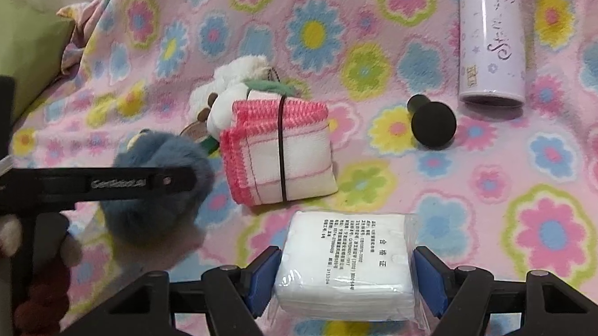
The image puts the white tissue pack at a depth of 12 centimeters.
The image puts the flowered blanket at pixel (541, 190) at a depth of 21 centimeters.
The image puts the banded pink cloths at a depth of 22 centimeters.
From the image, the width of the white tissue pack is estimated at 5 centimeters.
A string stretched from the white tissue pack at pixel (346, 270) to the flowered blanket would measure 16 centimeters.
